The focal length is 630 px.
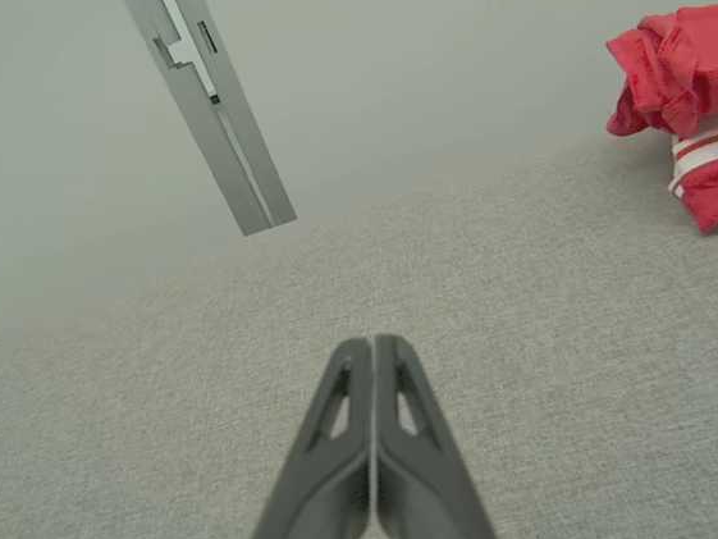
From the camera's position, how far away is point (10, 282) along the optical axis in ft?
2.888

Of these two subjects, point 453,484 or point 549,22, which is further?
point 549,22

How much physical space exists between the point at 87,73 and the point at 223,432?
23.67 inches

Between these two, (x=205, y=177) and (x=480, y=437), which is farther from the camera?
(x=205, y=177)

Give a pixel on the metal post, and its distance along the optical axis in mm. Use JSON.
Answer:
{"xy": [186, 50], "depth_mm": 740}

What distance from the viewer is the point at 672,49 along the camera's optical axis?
0.306m

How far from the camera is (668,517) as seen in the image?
0.652 feet

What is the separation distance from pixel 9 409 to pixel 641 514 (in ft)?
1.175

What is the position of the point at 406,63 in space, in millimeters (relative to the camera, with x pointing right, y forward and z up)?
(54, 747, 238)

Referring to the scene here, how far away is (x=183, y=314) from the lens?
1.358 feet

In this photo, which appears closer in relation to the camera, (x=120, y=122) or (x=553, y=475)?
(x=553, y=475)

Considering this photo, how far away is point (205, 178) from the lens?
81.2cm

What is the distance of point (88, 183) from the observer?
31.92 inches

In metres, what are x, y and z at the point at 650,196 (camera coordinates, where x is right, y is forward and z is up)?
(0.162, 0.354, 0.040)

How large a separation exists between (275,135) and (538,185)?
0.447 m

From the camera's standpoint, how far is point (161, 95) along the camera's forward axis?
0.759 m

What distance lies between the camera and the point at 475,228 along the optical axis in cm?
38.6

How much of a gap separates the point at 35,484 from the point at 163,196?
1.829 ft
